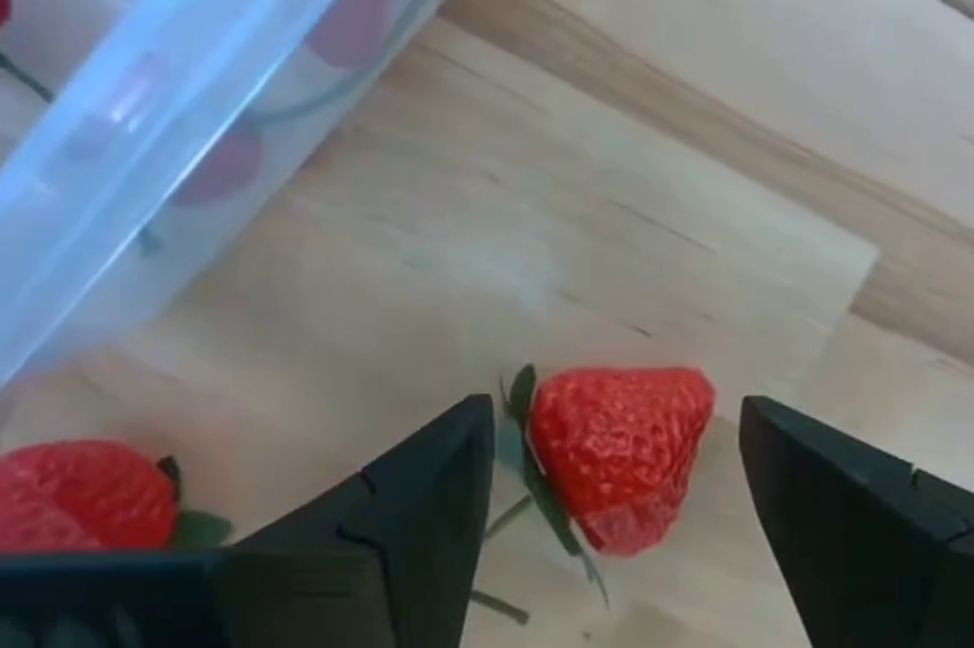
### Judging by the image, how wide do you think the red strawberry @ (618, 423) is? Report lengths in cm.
2.8 cm

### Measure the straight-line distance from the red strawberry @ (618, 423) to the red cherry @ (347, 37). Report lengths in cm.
8.7 cm

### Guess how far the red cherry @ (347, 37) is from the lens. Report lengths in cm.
10.9 cm

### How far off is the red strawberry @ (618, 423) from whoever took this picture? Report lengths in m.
0.105 m

